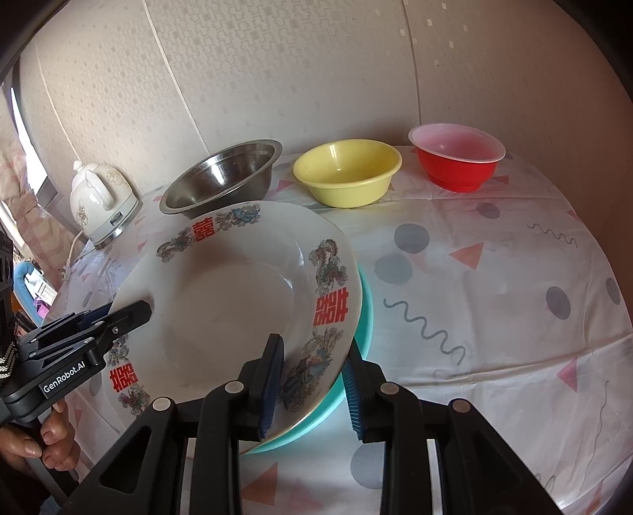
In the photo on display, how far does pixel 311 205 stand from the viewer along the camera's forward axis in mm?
259

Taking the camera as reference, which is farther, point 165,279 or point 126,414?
point 165,279

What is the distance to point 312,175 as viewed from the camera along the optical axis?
0.263 m

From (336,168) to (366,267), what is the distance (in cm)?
15.0

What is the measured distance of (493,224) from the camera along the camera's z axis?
18.3cm

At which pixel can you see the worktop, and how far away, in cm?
(494, 316), 13.6 cm

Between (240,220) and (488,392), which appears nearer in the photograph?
(488,392)

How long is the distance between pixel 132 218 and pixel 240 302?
1.394 ft

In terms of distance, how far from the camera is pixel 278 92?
0.309 meters

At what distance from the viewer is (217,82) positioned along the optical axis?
11.40 inches

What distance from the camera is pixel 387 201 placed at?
236 millimetres

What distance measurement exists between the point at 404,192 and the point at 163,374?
279 mm

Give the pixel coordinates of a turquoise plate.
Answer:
(366, 316)

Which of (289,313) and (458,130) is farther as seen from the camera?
(458,130)

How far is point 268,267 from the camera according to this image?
7.32 inches

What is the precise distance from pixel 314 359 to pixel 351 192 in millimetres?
160

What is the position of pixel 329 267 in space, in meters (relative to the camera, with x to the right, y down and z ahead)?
(0.010, -0.005, 0.144)

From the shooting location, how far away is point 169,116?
33.0cm

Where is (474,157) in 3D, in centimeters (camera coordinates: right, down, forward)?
(20.1, -14.7, 22.6)
